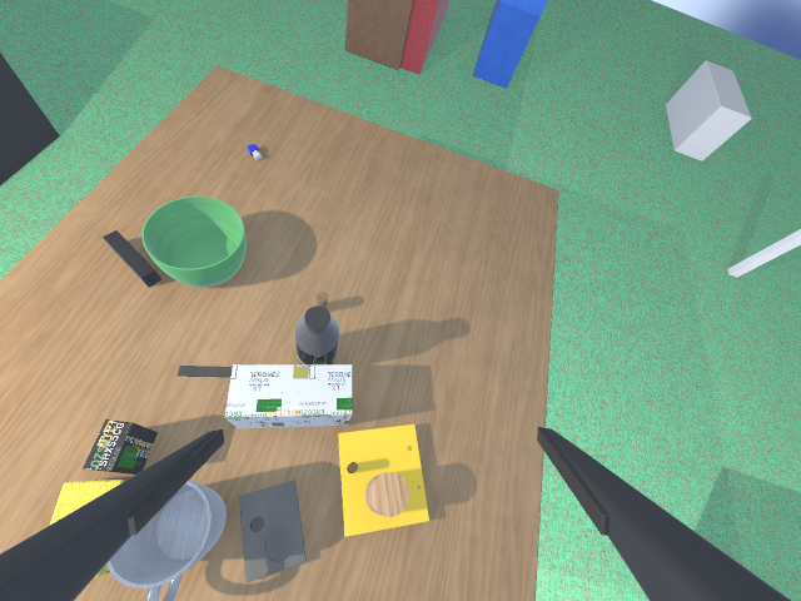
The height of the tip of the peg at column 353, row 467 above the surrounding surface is 3 cm.
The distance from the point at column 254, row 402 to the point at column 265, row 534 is 15 cm.
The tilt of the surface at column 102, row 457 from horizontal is 0 degrees.
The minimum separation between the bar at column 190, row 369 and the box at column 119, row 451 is 7 cm.
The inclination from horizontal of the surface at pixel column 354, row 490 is 0 degrees.
